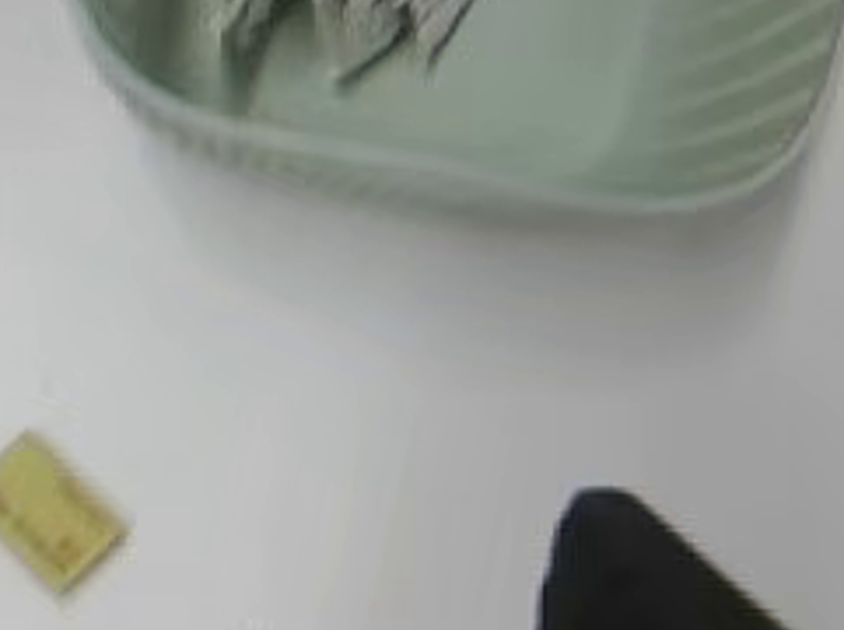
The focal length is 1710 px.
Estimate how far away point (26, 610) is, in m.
0.381
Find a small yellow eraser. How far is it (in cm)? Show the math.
Pixel: (47, 516)
Opposite edges: (9, 548), (78, 479)
Apparent size = sqrt((78 - 9)^2 + (548 - 479)^2) = 98 px
True size ≈ 2.1 cm
Depth = focal length * true size / apparent size = 1710 * 2.1 / 98 = 36.6 cm
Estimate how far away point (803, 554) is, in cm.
38.9
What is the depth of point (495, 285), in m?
0.394
